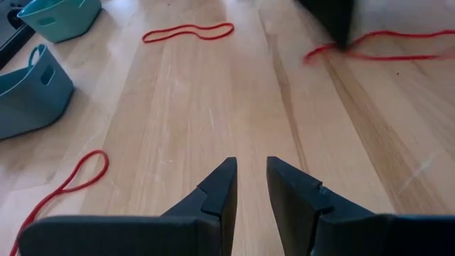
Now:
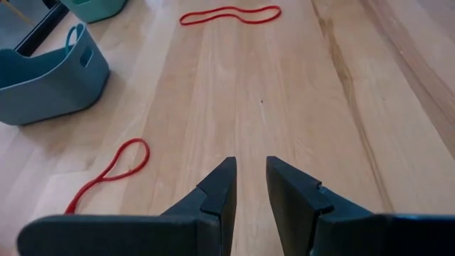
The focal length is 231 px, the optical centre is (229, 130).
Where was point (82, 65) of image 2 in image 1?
[43, 84]
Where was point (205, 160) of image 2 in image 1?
[158, 166]
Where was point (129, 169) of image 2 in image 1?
[88, 180]
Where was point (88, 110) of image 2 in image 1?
[51, 127]
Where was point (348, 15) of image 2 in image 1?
[290, 30]
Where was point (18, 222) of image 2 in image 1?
out of view
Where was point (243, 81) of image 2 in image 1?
[197, 92]
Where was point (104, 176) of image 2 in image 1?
[64, 188]
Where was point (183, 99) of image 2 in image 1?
[142, 111]
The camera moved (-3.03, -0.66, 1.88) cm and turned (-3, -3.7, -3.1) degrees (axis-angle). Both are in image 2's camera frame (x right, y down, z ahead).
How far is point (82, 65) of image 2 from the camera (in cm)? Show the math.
In image 1: (43, 84)
Lens distortion: small
With the camera's turn undone = (43, 84) rotated by (3, 3.7, 3.1) degrees = (67, 64)
Shift in x = 67 - 82 = -15 px
Pixels from centre = 67 - 229 = -162 px
Depth = (focal length * move right - pixels from centre * move ahead) / shift = (231 * (-3.03) - (-162) * 1.88) / (-15) = (-699.93 - (-304.56)) / (-15) = -395.37 / (-15) = 26.4 cm
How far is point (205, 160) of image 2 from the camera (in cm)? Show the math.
In image 1: (158, 166)
Lens distortion: small
With the camera's turn undone = (158, 166) rotated by (3, 3.7, 3.1) degrees = (173, 150)
Shift in x = 173 - 205 = -32 px
Pixels from centre = 173 - 229 = -56 px
Depth = (focal length * move right - pixels from centre * move ahead) / shift = (231 * (-3.03) - (-56) * 1.88) / (-32) = (-699.93 - (-105.28)) / (-32) = -594.65 / (-32) = 18.6 cm
